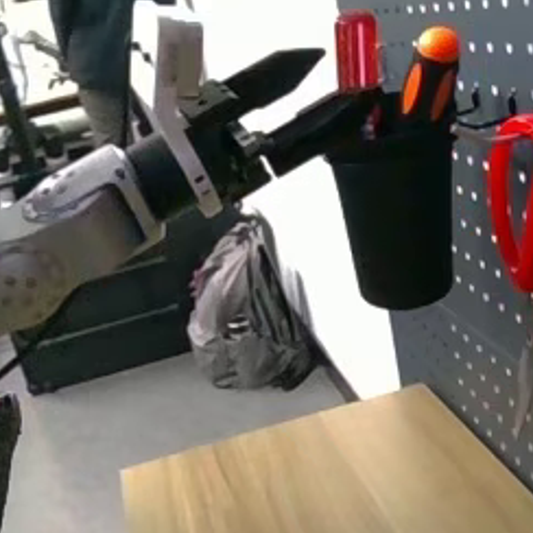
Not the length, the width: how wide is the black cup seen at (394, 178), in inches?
Approx. 2.3 in
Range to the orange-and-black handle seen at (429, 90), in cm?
Approx. 43.2 cm
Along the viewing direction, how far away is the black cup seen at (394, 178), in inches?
Approx. 18.0 in
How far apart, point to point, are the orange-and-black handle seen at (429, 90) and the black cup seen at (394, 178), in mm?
Approx. 48 mm
